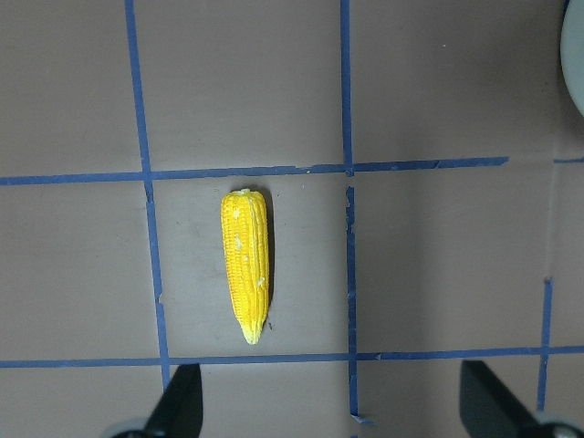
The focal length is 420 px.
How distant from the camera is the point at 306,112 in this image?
0.48 meters

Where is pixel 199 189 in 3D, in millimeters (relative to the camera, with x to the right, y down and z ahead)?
(-113, -37, 503)

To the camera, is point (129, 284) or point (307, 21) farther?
point (129, 284)

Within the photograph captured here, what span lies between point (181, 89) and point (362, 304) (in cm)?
33.4

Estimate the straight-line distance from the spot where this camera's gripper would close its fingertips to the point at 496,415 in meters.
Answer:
0.06

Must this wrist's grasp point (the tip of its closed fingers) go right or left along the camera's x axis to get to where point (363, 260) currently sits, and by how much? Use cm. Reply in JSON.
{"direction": "right", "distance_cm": 7.2}

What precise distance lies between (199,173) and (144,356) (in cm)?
24.7

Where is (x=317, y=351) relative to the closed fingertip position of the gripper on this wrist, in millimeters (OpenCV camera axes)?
(16, 108, 376)

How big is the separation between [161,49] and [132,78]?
0.05 metres

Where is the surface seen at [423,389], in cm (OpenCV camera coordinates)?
(16.6, 21.6, 54.1)

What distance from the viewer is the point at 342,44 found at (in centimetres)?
47.1

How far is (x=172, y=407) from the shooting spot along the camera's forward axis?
11.7 cm

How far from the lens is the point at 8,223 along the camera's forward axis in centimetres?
51.5

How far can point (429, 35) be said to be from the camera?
18.39 inches

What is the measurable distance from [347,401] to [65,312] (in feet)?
1.24

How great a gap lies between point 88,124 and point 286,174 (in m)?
0.24

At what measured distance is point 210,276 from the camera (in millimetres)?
522

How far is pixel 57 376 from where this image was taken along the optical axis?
55.0cm

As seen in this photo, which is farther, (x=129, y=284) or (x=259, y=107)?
(x=129, y=284)

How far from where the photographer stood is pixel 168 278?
1.719 feet

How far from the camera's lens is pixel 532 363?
0.53m

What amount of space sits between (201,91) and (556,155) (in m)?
0.41

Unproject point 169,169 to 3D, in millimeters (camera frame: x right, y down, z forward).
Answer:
(-148, -61, 500)

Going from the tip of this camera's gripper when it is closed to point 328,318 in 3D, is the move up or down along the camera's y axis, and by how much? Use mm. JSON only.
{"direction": "down", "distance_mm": 65}
